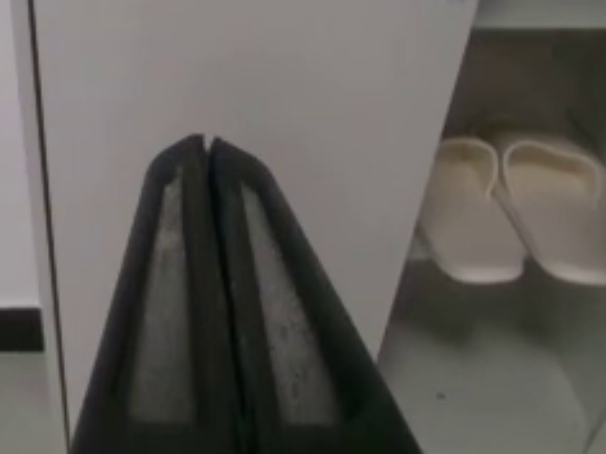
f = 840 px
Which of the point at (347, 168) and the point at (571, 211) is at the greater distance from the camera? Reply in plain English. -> For the point at (347, 168) versus the point at (571, 211), the deeper object is the point at (571, 211).
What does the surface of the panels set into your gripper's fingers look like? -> They are grey and mottled, with small dark specks.
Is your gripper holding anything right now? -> No, the gripper's fingers are closed together with nothing visible between them.
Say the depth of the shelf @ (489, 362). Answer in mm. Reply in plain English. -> The distance between the lens and the shelf @ (489, 362) is 829 mm.
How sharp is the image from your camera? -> It is somewhat soft and blurry, with little fine detail.
